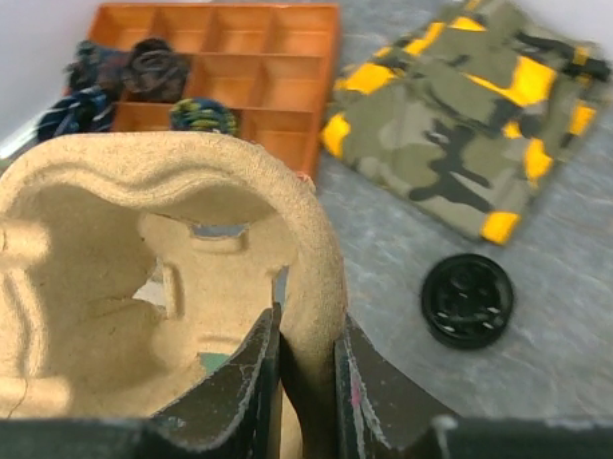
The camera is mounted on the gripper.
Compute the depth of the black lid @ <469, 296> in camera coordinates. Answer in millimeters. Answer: Looks like 522 millimeters.
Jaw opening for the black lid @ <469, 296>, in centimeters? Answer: I'd estimate 8.7 centimeters.
